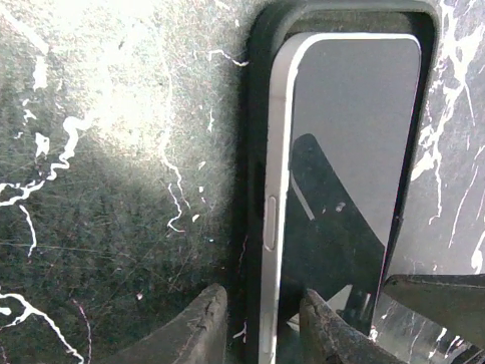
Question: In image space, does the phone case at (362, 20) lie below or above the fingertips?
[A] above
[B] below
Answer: [A]

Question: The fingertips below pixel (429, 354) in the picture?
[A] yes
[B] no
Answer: [B]

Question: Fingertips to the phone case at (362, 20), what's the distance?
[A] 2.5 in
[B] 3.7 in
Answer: [B]

